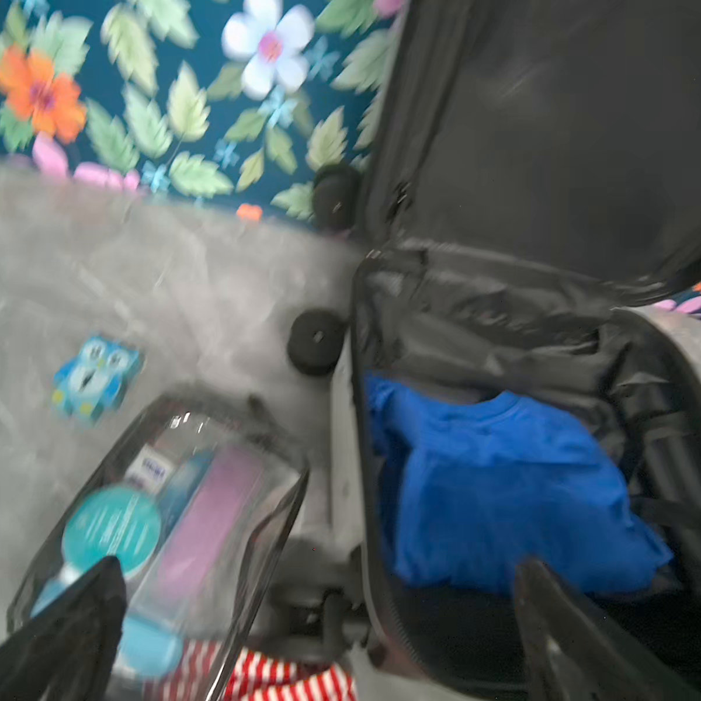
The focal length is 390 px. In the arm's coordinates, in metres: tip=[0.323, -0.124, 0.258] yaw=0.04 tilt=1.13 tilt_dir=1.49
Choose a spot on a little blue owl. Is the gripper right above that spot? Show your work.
Little blue owl: pixel (93, 378)
Going straight down, the gripper lands at: (245, 637)
Offset right in the image: about -0.152 m
Offset up in the image: about 0.179 m
Image right, in the arm's axes = (cos(yaw), sin(yaw)) = (cos(0.04), sin(0.04)) = (0.999, 0.040)
Image up, in the arm's axes = (-sin(yaw), cos(yaw)) = (-0.040, 0.999)
Move = offset right * image right + offset up * image up = -0.152 * (0.999, 0.040) + 0.179 * (-0.040, 0.999) = (-0.159, 0.173) m
New position = tip + move = (0.323, -0.124) + (-0.159, 0.173) = (0.164, 0.049) m
Length of the move = sqrt((-0.159)^2 + 0.173^2) = 0.235 m
Lined up (within 0.02 m)? 0.235 >= 0.02, so no
